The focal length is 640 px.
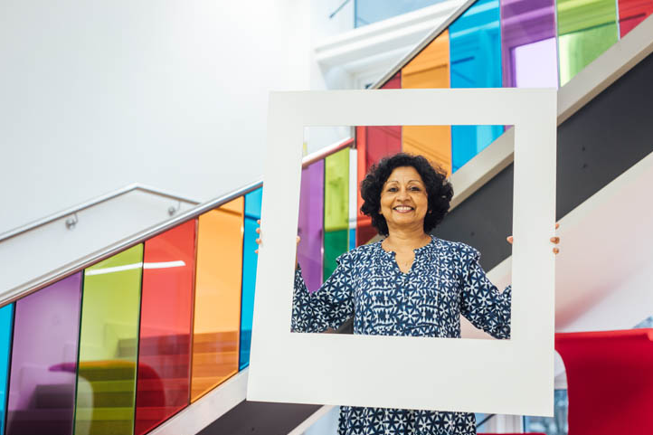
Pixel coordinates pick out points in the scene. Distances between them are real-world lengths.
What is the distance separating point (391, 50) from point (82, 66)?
2907 millimetres

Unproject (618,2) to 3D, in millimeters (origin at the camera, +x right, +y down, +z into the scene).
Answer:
(1107, -817, 2450)

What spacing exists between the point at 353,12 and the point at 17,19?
3694mm

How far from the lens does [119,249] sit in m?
2.21

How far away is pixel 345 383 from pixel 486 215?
1018 mm

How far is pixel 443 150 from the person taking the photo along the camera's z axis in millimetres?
2222

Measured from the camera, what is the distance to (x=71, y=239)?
4.16 meters

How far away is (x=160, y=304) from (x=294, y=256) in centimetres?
76

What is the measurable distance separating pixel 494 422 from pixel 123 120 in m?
3.62

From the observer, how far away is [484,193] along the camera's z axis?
7.97ft

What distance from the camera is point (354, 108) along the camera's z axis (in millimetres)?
1849

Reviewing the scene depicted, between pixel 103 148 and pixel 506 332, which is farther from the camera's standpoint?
pixel 103 148

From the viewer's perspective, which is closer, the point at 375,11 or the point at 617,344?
the point at 617,344

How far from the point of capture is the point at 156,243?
7.59 feet

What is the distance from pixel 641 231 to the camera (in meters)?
2.90

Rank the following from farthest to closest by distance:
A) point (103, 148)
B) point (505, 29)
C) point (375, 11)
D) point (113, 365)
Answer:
point (375, 11)
point (103, 148)
point (505, 29)
point (113, 365)

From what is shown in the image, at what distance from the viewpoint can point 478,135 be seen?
2319 millimetres

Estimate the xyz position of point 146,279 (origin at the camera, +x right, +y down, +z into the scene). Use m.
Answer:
(-0.65, 0.22, 2.27)

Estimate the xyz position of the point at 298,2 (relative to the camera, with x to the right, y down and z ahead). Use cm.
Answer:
(-30, -223, 665)

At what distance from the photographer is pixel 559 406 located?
15.5 feet

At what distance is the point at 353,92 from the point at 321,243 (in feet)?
2.91

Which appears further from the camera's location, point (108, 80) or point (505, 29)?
point (108, 80)

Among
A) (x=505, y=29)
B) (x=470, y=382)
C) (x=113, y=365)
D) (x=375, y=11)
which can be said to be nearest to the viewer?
(x=470, y=382)
